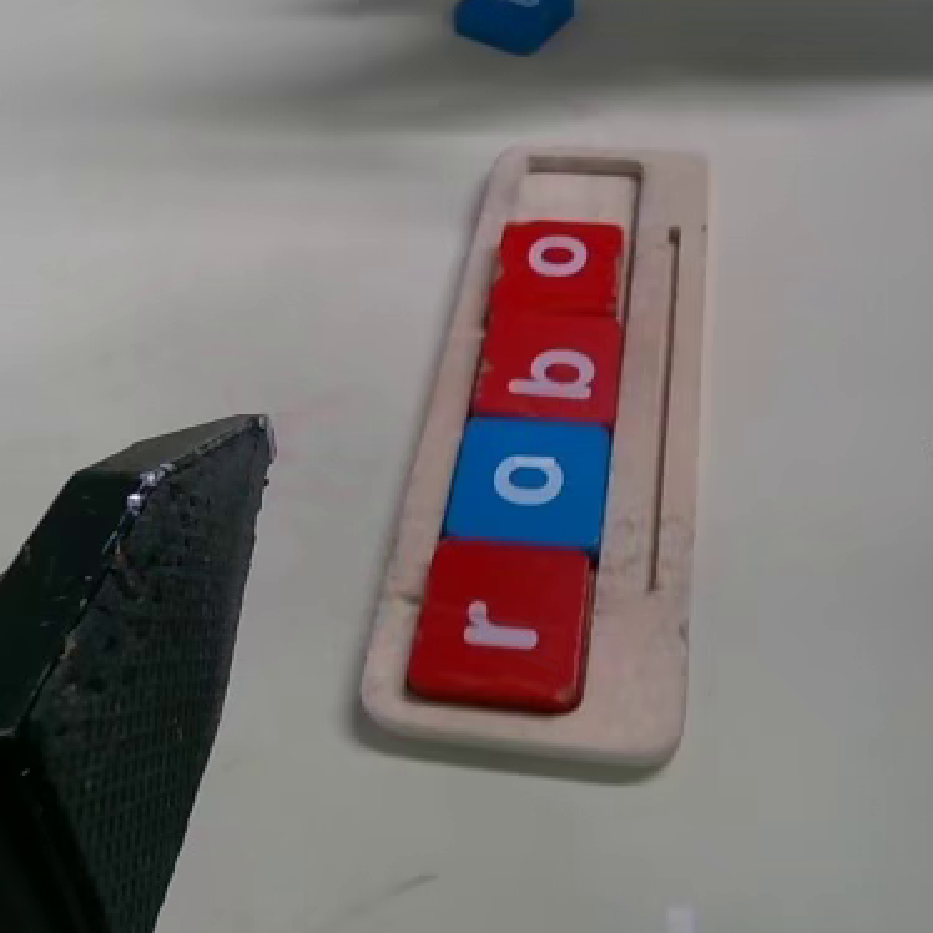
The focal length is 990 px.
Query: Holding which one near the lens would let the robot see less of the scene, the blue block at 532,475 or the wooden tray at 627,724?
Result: The wooden tray.
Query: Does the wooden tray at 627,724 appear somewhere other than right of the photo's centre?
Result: No.
